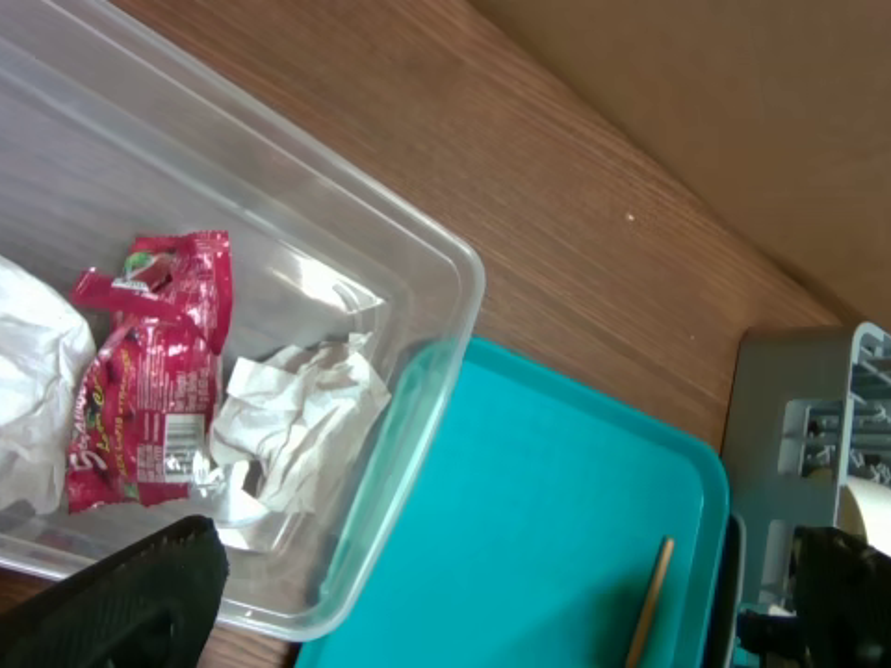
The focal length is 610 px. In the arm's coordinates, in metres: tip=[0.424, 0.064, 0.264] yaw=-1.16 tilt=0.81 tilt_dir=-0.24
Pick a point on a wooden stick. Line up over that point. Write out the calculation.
Wooden stick: pixel (669, 540)
Going straight down, the gripper lands at: (246, 465)
Gap right in the picture ≈ 0.313 m
Gap up in the picture ≈ -0.065 m
Picture right, in the arm's axes = (cos(yaw), sin(yaw)) = (cos(-1.16), sin(-1.16)) = (0.399, -0.917)
Picture up, in the arm's axes = (-sin(yaw), cos(yaw)) = (0.917, 0.399)
Move = gap right × picture right + gap up × picture up = 0.313 × (0.399, -0.917) + (-0.065) × (0.917, 0.399) = (0.065, -0.313) m
New position = tip + move = (0.424, 0.064) + (0.065, -0.313) = (0.489, -0.249) m
Distance to move = √(0.065² + (-0.313)²) = 0.320 m
Lined up before the move (within 0.02 m)? 0.320 ≥ 0.02, so no
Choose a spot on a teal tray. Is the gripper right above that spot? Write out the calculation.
Teal tray: pixel (561, 481)
Going straight down, the gripper lands at: (246, 465)
Gap right in the picture ≈ 0.211 m
Gap up in the picture ≈ -0.017 m
Picture right, in the arm's axes = (cos(yaw), sin(yaw)) = (cos(-1.16), sin(-1.16)) = (0.399, -0.917)
Picture up, in the arm's axes = (-sin(yaw), cos(yaw)) = (0.917, 0.399)
Move = gap right × picture right + gap up × picture up = 0.211 × (0.399, -0.917) + (-0.017) × (0.917, 0.399) = (0.069, -0.200) m
New position = tip + move = (0.424, 0.064) + (0.069, -0.200) = (0.493, -0.136) m
Distance to move = √(0.069² + (-0.200)²) = 0.212 m
Lined up (within 0.02 m)? 0.212 ≥ 0.02, so no
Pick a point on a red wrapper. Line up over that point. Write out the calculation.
Red wrapper: pixel (149, 392)
Going straight down, the gripper lands at: (246, 465)
Gap right in the picture ≈ -0.046 m
Gap up in the picture ≈ 0.035 m
Picture right, in the arm's axes = (cos(yaw), sin(yaw)) = (cos(-1.16), sin(-1.16)) = (0.399, -0.917)
Picture up, in the arm's axes = (-sin(yaw), cos(yaw)) = (0.917, 0.399)
Move = gap right × picture right + gap up × picture up = -0.046 × (0.399, -0.917) + 0.035 × (0.917, 0.399) = (0.014, 0.056) m
New position = tip + move = (0.424, 0.064) + (0.014, 0.056) = (0.438, 0.120) m
Distance to move = √(0.014² + 0.056²) = 0.058 m
Lined up before the move (within 0.02 m)? 0.058 ≥ 0.02, so no
